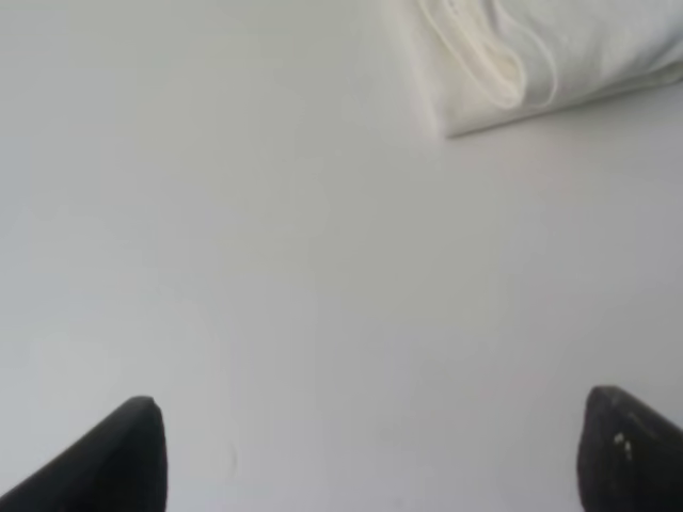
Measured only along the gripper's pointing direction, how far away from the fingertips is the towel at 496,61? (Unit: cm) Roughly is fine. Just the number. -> 31
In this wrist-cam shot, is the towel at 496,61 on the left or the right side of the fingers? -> right
